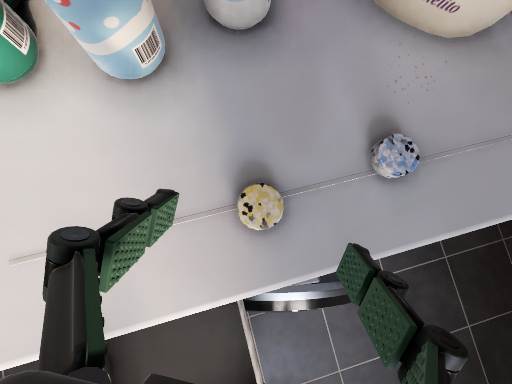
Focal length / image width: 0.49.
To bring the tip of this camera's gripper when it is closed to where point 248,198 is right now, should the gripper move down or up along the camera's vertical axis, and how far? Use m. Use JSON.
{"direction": "up", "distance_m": 0.025}

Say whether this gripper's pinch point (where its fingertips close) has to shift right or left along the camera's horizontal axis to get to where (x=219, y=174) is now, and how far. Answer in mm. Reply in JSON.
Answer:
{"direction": "left", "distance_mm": 37}

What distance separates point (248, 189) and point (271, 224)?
0.121 ft

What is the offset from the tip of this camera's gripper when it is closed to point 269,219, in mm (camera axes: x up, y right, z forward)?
(7, 9, 62)

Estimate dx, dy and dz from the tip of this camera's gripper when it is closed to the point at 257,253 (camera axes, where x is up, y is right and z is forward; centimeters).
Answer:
(-2.6, -0.1, 7.5)

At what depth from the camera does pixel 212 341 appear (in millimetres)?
350

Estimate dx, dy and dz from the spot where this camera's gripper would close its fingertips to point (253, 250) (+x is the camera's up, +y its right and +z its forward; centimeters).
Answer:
(-2.3, -0.5, 7.5)

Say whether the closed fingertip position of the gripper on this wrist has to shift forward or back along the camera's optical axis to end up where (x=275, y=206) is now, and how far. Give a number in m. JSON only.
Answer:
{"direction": "forward", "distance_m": 0.064}

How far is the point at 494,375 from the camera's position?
1105 millimetres

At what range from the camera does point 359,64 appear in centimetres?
28.0

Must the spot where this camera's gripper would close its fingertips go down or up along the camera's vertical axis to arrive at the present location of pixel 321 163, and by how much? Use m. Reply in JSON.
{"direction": "up", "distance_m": 0.059}

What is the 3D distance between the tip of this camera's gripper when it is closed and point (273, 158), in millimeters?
110

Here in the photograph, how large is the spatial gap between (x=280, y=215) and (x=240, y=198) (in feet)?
0.126

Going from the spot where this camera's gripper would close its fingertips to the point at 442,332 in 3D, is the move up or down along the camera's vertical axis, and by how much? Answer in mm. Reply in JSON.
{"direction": "down", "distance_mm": 25}

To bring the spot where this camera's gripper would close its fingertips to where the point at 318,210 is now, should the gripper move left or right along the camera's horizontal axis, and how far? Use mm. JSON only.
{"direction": "right", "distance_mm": 58}

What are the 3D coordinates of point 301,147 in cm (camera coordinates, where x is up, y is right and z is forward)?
(4.4, 4.5, 26.1)

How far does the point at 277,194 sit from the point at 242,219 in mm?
38

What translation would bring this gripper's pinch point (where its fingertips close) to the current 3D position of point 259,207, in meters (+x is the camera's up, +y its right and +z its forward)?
(0.017, 0.001, 0.063)

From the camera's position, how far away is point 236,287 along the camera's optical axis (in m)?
0.236

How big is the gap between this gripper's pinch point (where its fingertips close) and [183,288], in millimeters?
108
